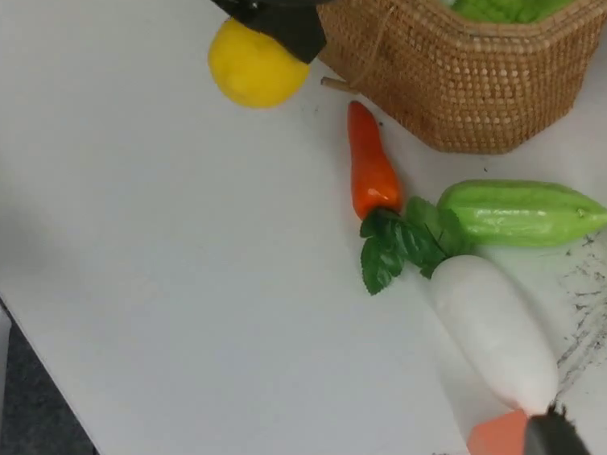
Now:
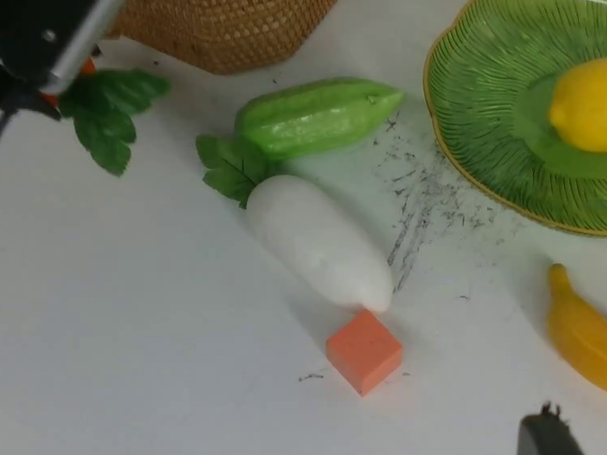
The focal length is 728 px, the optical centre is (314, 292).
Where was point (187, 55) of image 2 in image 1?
[413, 125]
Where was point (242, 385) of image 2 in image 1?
[380, 439]
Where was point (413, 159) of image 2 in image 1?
[602, 280]
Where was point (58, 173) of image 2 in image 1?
[267, 194]
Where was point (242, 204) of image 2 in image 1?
[425, 272]
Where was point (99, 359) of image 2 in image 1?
[256, 370]
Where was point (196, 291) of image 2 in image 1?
[361, 337]
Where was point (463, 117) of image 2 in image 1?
out of view
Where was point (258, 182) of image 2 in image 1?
[450, 256]
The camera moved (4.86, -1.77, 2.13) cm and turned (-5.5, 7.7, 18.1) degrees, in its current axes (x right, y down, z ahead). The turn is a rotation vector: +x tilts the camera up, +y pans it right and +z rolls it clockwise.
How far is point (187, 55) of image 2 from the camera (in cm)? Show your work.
Match in image 1: (413, 125)
Lens distortion: small
With the camera's turn undone = (413, 125) rotated by (5.5, -7.7, -18.1) degrees = (248, 44)
Disparity in x = 248 − 187 = 61 px
Pixels from centre = 248 − 314 = -66 px
Depth = (focal length × move right − pixels from centre × move ahead) ÷ disparity = (728 × 4.86 − (-66) × 2.13) ÷ 61 = (3538.08 − (-140.58)) ÷ 61 = 3678.66 ÷ 61 = 60.3 cm
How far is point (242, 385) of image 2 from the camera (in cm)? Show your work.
Match in image 1: (380, 439)
Lens distortion: small
With the camera's turn undone = (380, 439) rotated by (5.5, -7.7, -18.1) degrees = (314, 356)
Disparity in x = 314 − 242 = 72 px
Pixels from centre = 314 − 314 = 0 px
Depth = (focal length × move right − pixels from centre × move ahead) ÷ disparity = (728 × 4.86 − 0 × 2.13) ÷ 72 = (3538.08 − 0) ÷ 72 = 3538.08 ÷ 72 = 49.1 cm
